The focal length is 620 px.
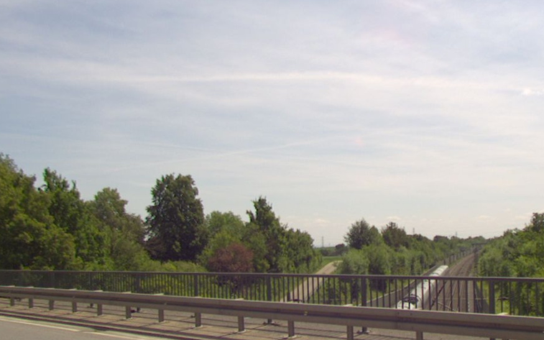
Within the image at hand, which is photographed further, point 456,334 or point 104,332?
point 104,332

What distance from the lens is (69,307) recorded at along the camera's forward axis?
18.2 metres

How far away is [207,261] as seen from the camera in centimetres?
6604

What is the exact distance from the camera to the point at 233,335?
11137 millimetres

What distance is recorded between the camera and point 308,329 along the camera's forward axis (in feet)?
36.9

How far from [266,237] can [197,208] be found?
10.2 meters

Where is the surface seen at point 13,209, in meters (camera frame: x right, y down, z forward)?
(-12.21, 1.92, 30.57)

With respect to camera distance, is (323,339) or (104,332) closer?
(323,339)

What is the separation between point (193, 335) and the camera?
37.5 feet

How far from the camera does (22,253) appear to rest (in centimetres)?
3071

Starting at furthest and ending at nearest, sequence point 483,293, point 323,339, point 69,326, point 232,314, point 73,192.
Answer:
point 73,192, point 69,326, point 232,314, point 323,339, point 483,293

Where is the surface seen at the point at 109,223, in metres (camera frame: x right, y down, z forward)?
(-18.12, 5.95, 70.91)

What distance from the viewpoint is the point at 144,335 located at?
1217 centimetres

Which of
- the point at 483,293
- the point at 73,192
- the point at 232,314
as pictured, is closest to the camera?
the point at 483,293

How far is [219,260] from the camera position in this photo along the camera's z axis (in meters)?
63.0

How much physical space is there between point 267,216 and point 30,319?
64.2m

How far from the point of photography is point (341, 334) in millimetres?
10505

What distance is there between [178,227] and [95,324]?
60.5 meters

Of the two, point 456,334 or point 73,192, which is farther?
point 73,192

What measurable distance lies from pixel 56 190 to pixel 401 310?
30.6 m

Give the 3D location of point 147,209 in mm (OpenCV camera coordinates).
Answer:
(-15206, 4894, 77498)

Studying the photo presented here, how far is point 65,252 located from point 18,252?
7.06 ft

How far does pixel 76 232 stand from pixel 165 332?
24.1m
